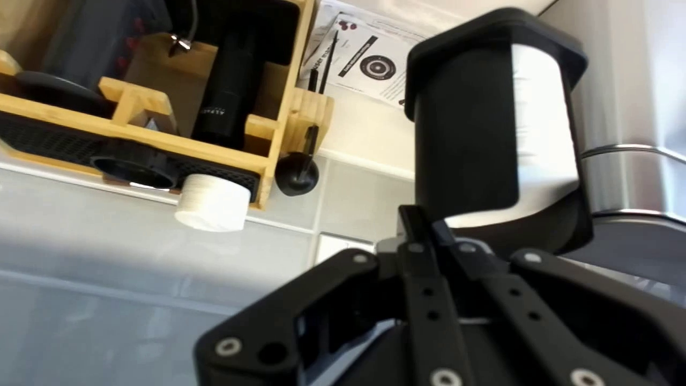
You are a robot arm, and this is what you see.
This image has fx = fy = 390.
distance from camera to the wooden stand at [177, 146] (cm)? It's 32.1cm away.
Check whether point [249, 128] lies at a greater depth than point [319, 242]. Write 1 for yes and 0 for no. 0
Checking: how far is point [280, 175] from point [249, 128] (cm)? I get 8.0cm.
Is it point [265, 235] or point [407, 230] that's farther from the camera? Point [265, 235] is further away.
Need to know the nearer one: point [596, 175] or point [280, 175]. I'd say point [596, 175].
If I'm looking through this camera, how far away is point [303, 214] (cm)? 47.4cm.
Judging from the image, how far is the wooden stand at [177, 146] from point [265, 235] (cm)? It comes to 16.5cm.
